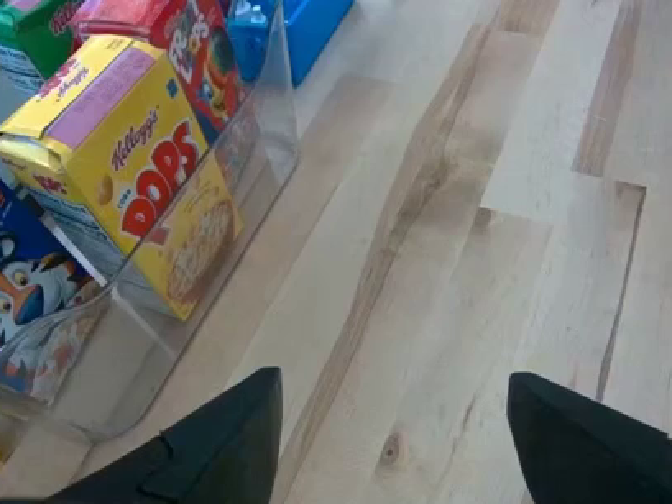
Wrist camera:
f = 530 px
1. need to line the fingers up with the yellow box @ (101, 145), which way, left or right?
left
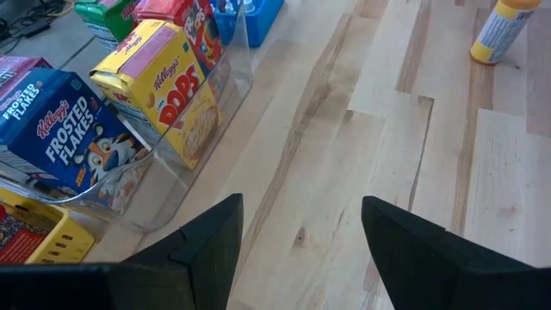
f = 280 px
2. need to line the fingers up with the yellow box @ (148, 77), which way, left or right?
left
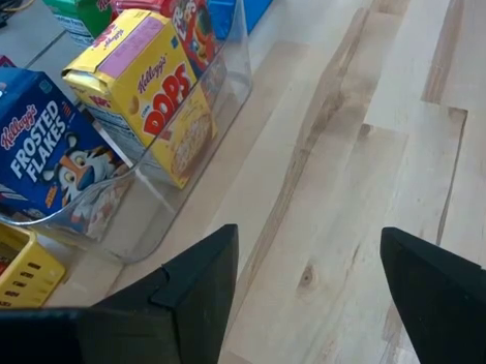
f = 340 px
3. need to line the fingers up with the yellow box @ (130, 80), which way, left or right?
left
